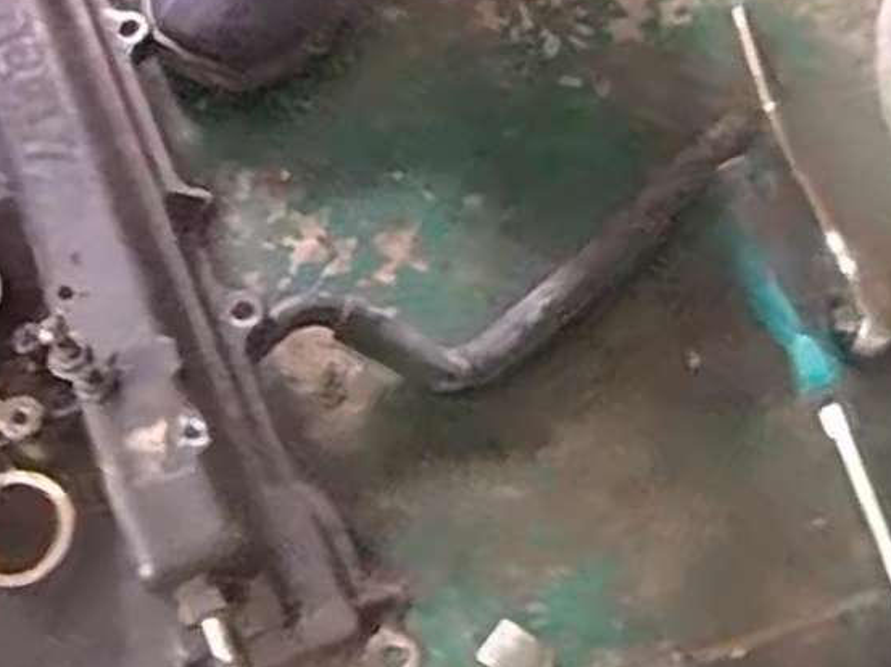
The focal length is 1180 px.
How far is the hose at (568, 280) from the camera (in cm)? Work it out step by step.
Opposite edges: (244, 348), (753, 138)
Actual size ≈ 22.6 cm
Size in pixels = sqrt((753 - 244)^2 + (348 - 138)^2) = 551 px
Distance = focal length * actual size / size in pixels = 1180 * 22.6 / 551 = 48.4 cm
